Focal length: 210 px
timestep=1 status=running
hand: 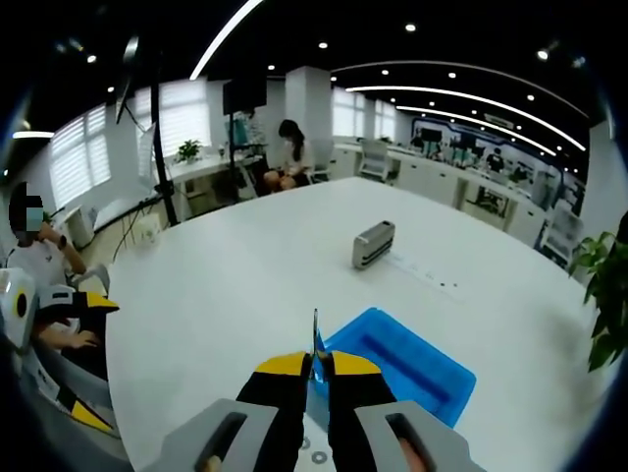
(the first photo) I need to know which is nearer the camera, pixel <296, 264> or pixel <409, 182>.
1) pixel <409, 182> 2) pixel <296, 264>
2)

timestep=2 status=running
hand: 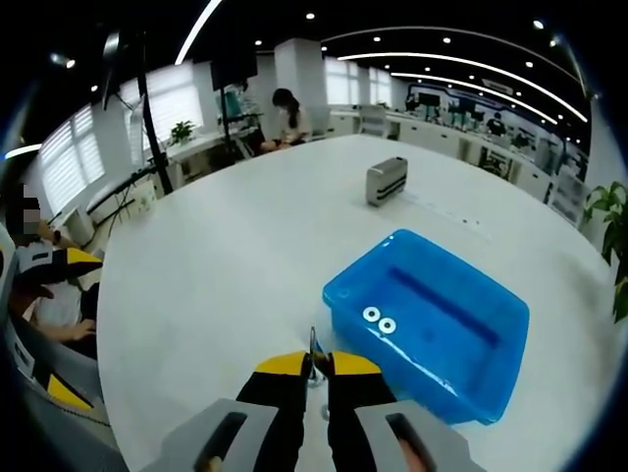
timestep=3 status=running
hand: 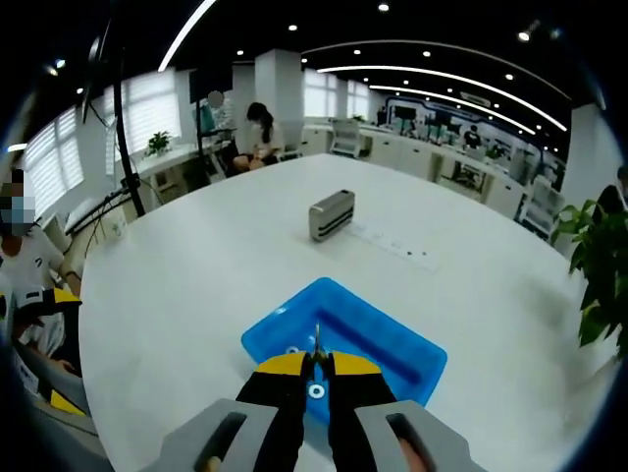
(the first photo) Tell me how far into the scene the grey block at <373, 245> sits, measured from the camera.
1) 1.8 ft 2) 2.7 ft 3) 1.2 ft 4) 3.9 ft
3)

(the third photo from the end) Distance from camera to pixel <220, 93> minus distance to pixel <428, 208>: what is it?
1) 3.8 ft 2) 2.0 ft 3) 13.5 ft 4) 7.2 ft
4)

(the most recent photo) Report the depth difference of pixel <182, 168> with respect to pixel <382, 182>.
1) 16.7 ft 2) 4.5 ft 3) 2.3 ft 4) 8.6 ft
2)

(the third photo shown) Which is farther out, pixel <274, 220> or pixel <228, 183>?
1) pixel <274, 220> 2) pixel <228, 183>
2)

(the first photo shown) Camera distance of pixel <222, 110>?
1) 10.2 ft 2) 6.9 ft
1)

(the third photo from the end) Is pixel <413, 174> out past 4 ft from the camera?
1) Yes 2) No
1)

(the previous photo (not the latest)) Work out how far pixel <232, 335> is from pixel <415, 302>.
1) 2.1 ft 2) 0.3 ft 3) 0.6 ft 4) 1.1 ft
3)

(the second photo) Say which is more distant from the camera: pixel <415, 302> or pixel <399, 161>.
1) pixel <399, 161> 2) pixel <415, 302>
1)

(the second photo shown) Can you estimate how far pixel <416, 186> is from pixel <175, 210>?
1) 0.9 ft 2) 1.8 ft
2)

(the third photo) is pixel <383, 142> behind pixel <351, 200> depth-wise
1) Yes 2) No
1)

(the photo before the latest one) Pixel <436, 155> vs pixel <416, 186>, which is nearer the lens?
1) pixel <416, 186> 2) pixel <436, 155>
1)

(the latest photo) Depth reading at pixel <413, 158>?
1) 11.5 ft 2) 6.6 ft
2)

